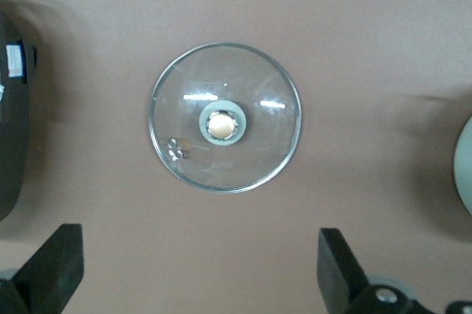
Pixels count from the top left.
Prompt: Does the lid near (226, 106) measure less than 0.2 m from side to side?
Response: No

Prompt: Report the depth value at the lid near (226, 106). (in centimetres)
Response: Roughly 58.9 cm

